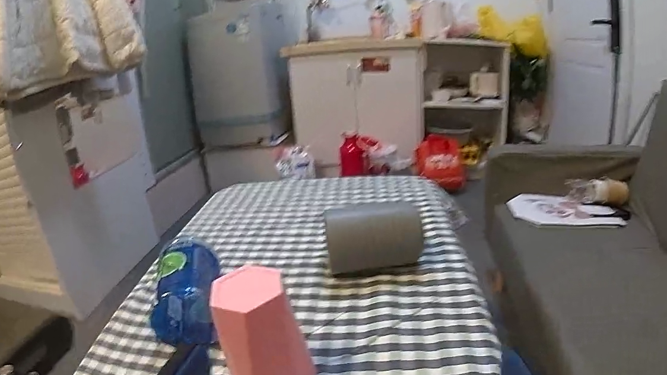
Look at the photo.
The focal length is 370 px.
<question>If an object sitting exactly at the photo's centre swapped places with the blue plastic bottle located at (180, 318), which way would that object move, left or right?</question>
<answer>left</answer>
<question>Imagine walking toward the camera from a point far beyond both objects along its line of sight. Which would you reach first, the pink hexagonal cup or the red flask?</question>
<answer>the red flask</answer>
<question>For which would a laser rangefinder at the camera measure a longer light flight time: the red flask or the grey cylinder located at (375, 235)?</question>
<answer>the red flask</answer>
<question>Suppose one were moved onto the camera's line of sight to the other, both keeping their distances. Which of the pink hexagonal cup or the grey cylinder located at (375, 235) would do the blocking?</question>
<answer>the pink hexagonal cup</answer>
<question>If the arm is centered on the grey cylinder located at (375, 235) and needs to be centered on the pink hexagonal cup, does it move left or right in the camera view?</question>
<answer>left</answer>
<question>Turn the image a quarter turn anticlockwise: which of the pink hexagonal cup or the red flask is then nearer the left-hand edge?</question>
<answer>the red flask</answer>
